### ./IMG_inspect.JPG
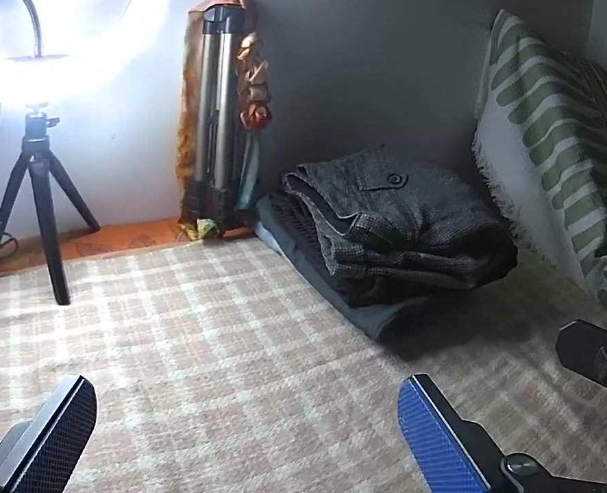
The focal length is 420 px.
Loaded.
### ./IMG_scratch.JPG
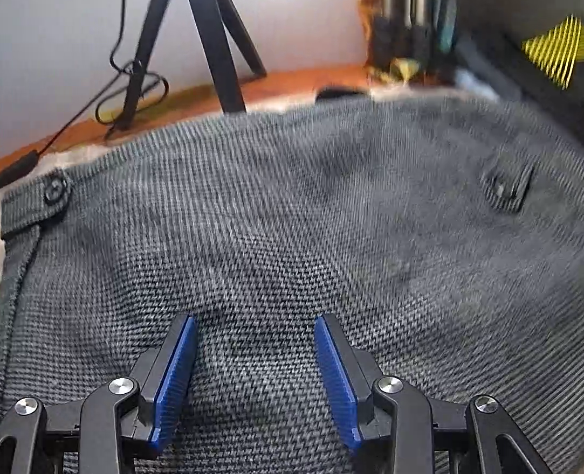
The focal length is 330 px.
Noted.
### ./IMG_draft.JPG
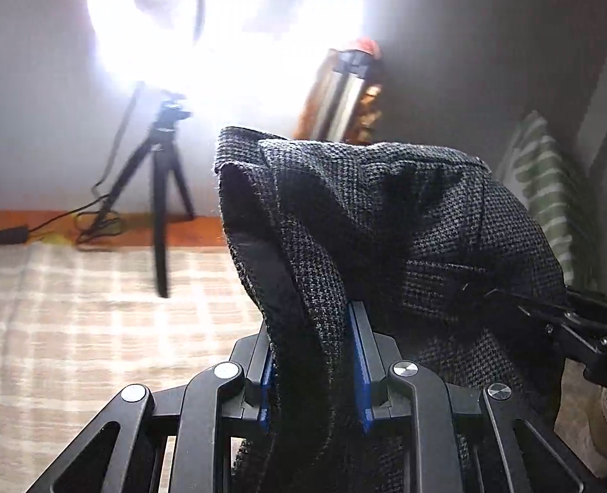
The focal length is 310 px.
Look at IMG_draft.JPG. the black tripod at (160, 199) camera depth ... 0.31 metres.
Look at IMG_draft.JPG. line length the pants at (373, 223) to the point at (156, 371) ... 0.24 metres.
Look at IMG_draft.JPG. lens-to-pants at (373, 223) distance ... 0.12 metres.
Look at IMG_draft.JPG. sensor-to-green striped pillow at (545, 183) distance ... 0.59 metres.
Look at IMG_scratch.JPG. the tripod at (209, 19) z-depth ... 0.20 metres.
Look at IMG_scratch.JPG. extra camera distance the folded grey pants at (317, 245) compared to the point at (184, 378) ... 0.06 metres.
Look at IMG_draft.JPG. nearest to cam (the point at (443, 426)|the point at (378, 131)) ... The point at (443, 426).
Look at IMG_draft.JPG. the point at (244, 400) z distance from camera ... 0.07 metres.
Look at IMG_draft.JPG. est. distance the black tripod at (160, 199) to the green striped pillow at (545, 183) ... 0.81 metres.
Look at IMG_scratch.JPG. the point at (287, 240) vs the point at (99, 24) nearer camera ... The point at (287, 240).
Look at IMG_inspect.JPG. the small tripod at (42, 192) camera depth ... 0.38 metres.
